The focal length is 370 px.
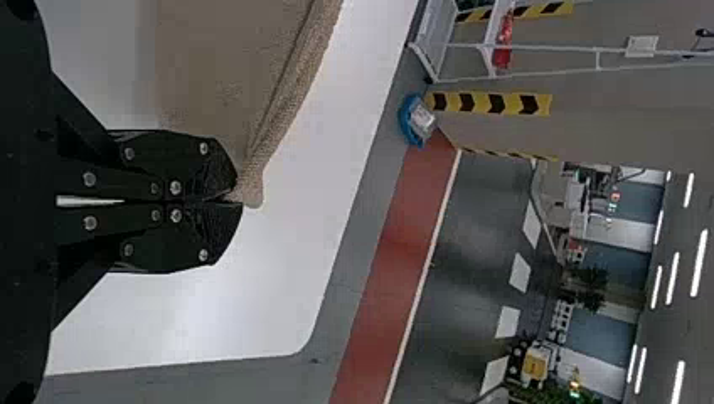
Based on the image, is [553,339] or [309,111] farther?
[553,339]

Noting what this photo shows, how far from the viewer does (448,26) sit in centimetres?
252.2

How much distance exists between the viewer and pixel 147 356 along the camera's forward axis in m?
0.395

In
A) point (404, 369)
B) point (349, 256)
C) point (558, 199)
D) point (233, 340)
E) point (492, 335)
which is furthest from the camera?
point (558, 199)

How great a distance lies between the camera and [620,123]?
2.011m

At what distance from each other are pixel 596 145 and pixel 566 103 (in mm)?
491

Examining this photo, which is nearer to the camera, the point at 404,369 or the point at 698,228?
the point at 404,369

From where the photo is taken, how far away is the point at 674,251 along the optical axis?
29.813ft

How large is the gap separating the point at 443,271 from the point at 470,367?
2374 mm

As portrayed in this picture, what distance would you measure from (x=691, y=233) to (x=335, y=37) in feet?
34.370

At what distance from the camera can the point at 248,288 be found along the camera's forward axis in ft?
1.629

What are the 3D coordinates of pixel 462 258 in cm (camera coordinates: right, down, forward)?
(107.9, 62.8, 395.8)

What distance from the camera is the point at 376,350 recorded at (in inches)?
105.59

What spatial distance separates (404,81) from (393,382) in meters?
2.379

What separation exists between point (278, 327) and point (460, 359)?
4.641 m

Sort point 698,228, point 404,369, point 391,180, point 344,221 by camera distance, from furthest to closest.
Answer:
point 698,228
point 404,369
point 391,180
point 344,221

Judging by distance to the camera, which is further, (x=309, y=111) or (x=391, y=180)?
(x=391, y=180)

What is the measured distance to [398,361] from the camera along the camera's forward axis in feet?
9.958

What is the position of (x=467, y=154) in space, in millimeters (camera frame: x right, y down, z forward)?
(1015, -450, 3543)

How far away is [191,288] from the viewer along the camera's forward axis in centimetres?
42.6

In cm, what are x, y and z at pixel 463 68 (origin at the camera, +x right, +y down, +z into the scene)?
(67.3, -87.9, 242.2)

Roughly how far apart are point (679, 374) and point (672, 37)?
7054 millimetres

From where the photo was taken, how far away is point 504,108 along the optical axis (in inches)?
88.72
